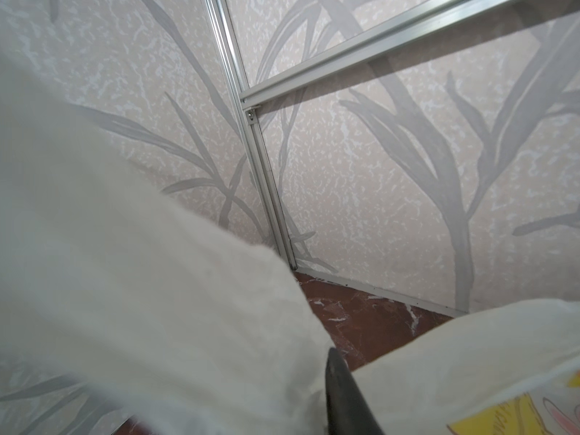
**Question:** Is it the point at (x=474, y=135) or the point at (x=462, y=270) that's farther from the camera? Reply in plain English.
**Answer:** The point at (x=462, y=270) is deeper.

**Question:** Of the point at (x=415, y=137) and the point at (x=349, y=234), which one is farther from the camera? Reply in plain English.
**Answer:** I think the point at (x=349, y=234).

**Question:** As seen in the photo, which lies farther from the camera: the point at (x=537, y=187) or the point at (x=492, y=229)? Reply in plain English.
**Answer:** I think the point at (x=492, y=229).

**Question:** the point at (x=108, y=130) further than 200 mm from cam
True or false?
**Answer:** true

**Question:** So how far is the point at (x=492, y=229) from the point at (x=537, y=187) (mm)? Reply in plain English.
**Answer:** That's roughly 70 mm.

**Question:** how far is it the point at (x=474, y=135) to the point at (x=415, y=137)
Give it in mm. Reply in plain English.
**Answer:** Somewhere around 71 mm.

